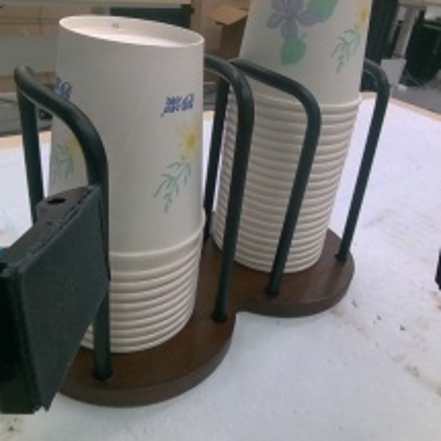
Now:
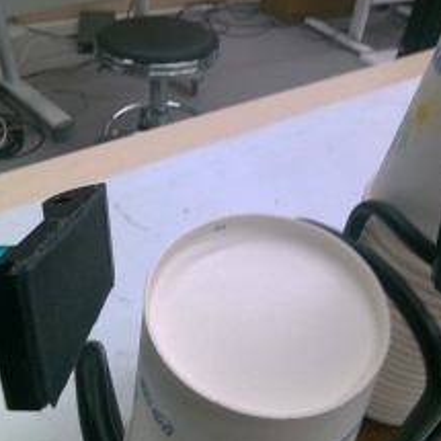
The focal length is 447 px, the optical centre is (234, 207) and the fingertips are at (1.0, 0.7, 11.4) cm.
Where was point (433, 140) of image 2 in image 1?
[259, 7]
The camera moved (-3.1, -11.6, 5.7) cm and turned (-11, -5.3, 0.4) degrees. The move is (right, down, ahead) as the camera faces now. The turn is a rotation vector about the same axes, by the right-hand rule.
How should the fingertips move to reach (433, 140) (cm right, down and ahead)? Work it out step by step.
In image 1: (259, 7)
Lens distortion: small
Corrected for the turn = (259, 7) rotated by (11, 5.3, -0.4) degrees = (304, -110)
Shift in y = -110 - 140 = -250 px
Pixels from centre = -110 - 207 = -317 px
Depth = (focal length * move down - pixels from centre * move ahead) / shift = (447 * (-11.6) - (-317) * 5.7) / (-250) = (-5185.2 - (-1806.9)) / (-250) = -3378.3 / (-250) = 13.5 cm
Right of the camera = (x - centre x) * depth / focal length = (433 - 234) * 13.5 / 447 = 6.0 cm
Down from the camera = (y - centre y) * depth / focal length = (140 - 207) * 13.5 / 447 = -2.0 cm
Offset = (right, down, depth) - fingertips = (6.0, -2.0, 13.5) - (1.0, 0.7, 11.4) = (5.0, -2.7, 2.1) cm
If I closed now, would that point be between the fingertips? no
